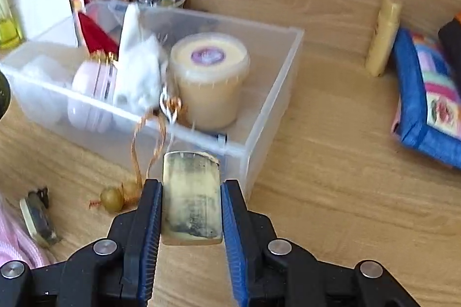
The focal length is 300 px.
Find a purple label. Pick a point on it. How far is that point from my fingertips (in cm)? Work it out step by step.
Where the fingertips would meet: at (191, 199), depth ≈ 12.9 cm
Purple label: at (208, 55), depth ≈ 25.4 cm
Forward = object depth − fingertip depth = 25.4 − 12.9 = 12.5 cm
Right of the fingertips ≈ 1.5 cm
Down from the fingertips ≈ -8.7 cm
Total distance = √(forward² + right² + down²) = √(12.5² + 1.5² + (-8.7)²) = 15.3 cm
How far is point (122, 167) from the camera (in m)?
0.256
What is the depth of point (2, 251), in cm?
16.7
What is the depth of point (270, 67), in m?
0.301
